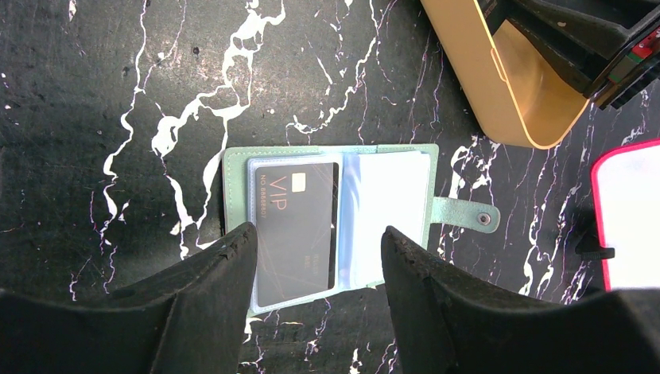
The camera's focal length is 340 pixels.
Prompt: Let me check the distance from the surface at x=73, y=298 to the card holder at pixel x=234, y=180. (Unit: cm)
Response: About 9.7 cm, straight-line.

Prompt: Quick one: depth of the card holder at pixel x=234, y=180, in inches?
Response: Roughly 7.4 in from the viewpoint.

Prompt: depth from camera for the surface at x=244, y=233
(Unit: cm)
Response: Looks like 12.8 cm.

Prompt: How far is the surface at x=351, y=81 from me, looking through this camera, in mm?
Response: 217 mm from the camera.

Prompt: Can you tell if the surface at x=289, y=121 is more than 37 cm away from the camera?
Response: No

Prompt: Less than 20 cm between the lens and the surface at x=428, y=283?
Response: Yes

